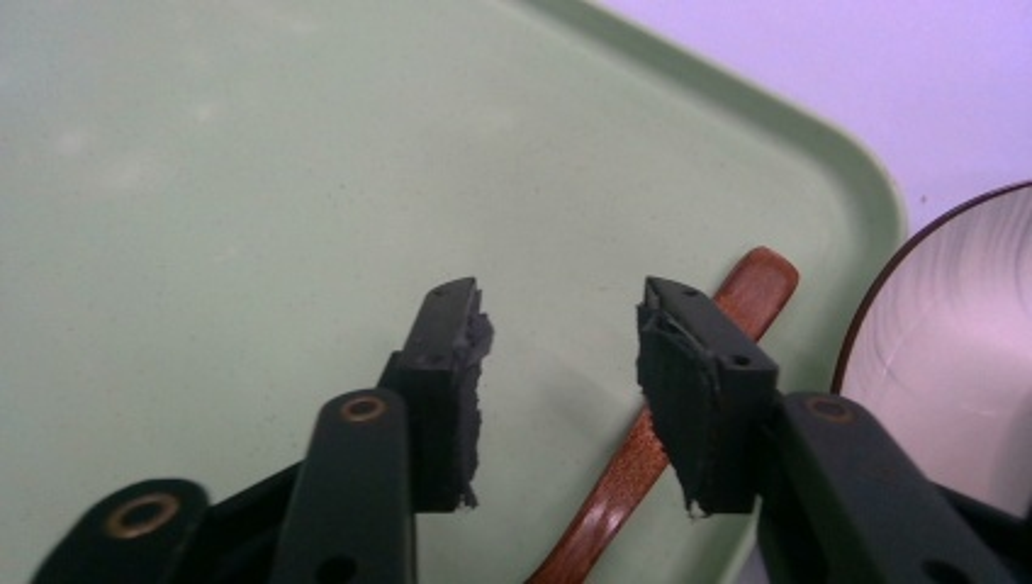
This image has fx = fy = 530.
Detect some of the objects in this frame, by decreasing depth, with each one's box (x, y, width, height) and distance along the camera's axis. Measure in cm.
- green tray: [0, 0, 905, 584]; 16.1 cm
- brown wooden spoon: [528, 248, 270, 336]; 14.4 cm
- white bowl: [835, 182, 197, 334]; 13.5 cm

